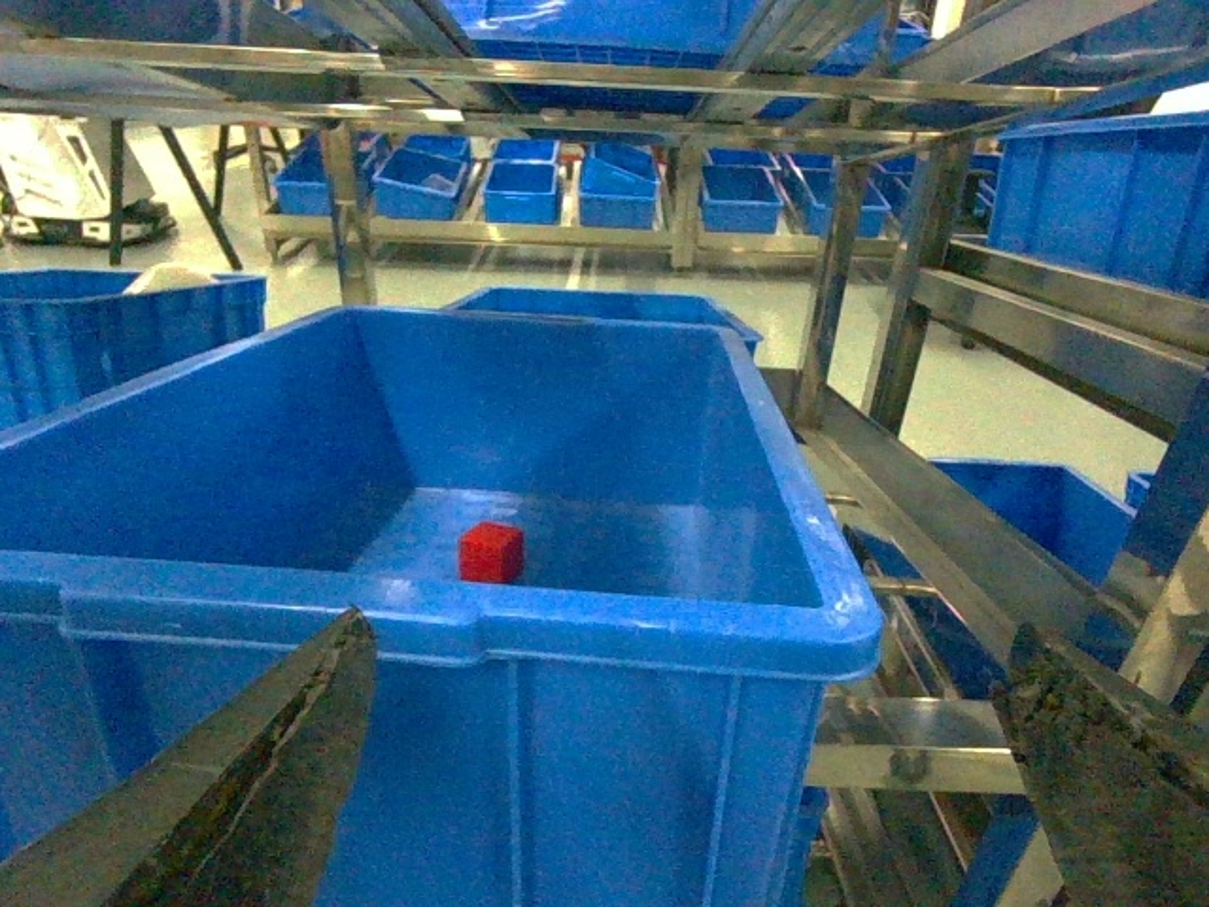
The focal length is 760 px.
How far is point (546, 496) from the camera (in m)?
0.71
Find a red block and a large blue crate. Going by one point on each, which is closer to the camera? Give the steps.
Red block: pixel (493, 547), depth ≈ 53.9 cm
Large blue crate: pixel (618, 703), depth ≈ 22.6 cm
Depths: 22.6 < 53.9
Closer: large blue crate
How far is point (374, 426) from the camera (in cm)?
69.5
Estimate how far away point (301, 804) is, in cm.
8.1
